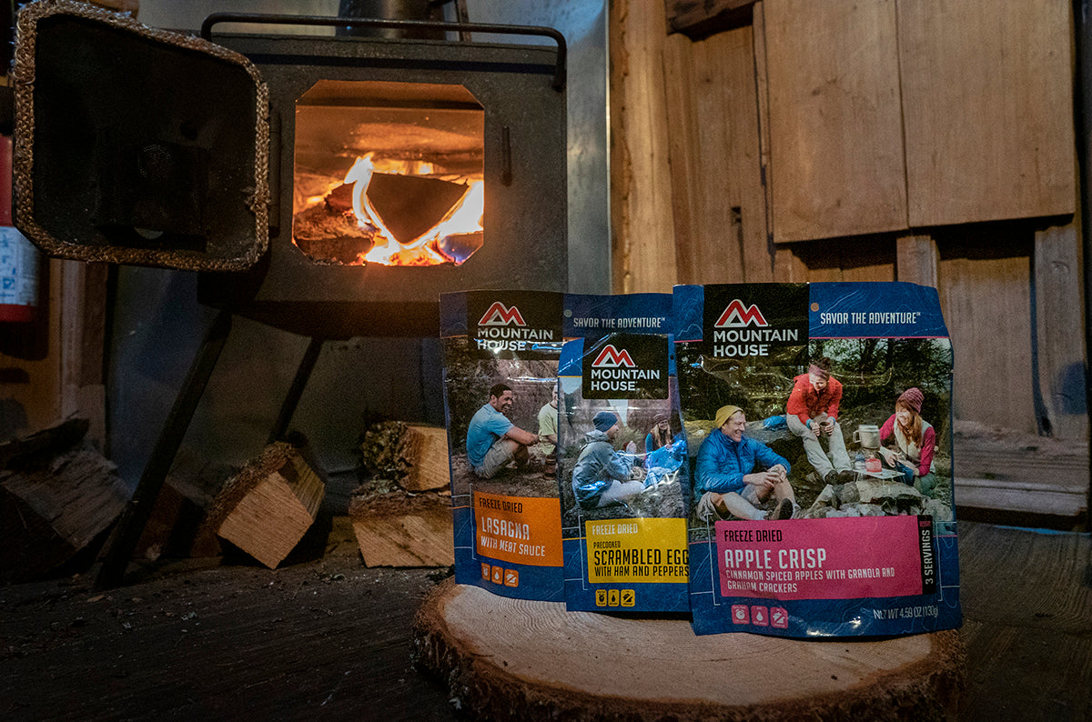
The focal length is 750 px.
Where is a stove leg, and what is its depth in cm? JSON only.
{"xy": [163, 455], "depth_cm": 83.2}
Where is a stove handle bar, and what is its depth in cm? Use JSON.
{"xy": [398, 25], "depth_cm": 88.8}
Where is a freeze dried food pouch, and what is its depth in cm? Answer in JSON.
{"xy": [817, 459], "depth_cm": 53.2}
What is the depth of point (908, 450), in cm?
52.9
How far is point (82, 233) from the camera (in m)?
0.75
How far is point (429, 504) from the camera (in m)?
0.90
